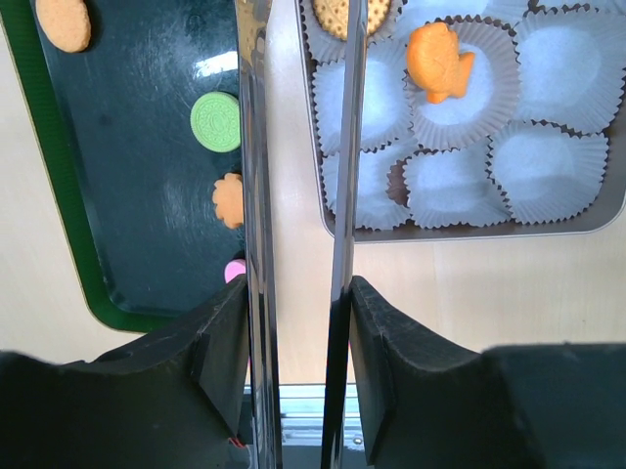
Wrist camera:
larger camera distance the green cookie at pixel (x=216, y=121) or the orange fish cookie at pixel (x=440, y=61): the green cookie
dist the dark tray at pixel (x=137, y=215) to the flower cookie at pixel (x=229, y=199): 10 cm
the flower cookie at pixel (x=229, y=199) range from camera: 30 cm
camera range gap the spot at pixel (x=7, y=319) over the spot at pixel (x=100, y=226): 7 cm
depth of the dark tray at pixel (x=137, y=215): 34 cm
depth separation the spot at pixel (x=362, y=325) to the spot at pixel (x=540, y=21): 12 cm
